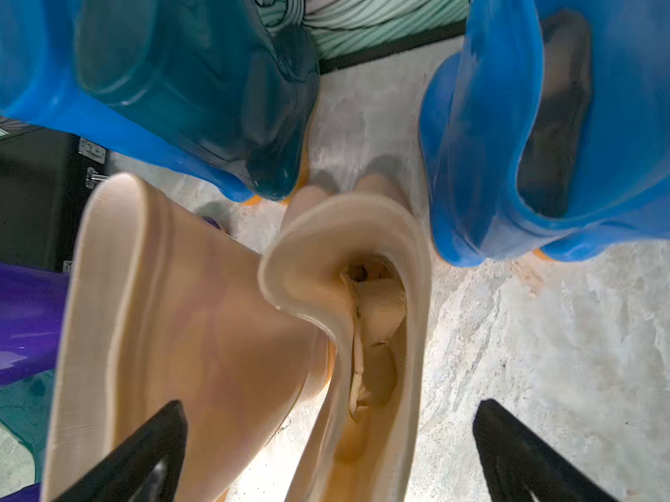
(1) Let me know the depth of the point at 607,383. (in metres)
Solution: It's 0.300 m away.
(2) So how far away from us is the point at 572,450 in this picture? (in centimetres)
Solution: 29.7 cm.
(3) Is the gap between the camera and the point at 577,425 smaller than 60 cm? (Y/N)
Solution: Y
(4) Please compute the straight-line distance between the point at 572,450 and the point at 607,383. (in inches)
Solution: approx 2.8 in
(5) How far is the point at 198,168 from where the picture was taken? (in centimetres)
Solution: 32.2 cm or so.
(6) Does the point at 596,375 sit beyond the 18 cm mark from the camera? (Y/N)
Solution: Y
